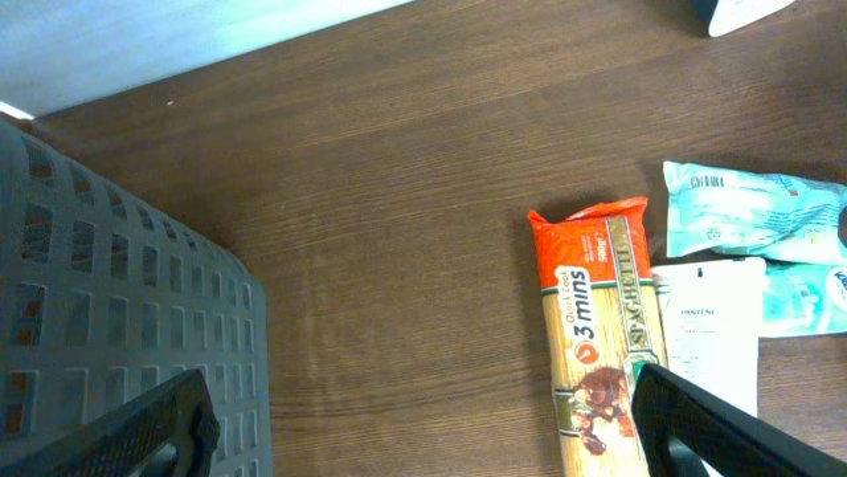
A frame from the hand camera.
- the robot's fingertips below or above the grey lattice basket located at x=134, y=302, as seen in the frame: below
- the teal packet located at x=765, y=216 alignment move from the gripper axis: right by 10.0 inches, down by 2.1 inches
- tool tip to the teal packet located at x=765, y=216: 13.5 inches
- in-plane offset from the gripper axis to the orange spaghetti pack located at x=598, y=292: right by 5.2 inches, down by 4.2 inches
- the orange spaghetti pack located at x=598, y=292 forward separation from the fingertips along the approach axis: 8.0 inches
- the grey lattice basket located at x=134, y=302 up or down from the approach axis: down
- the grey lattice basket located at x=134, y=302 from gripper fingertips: 8.2 inches
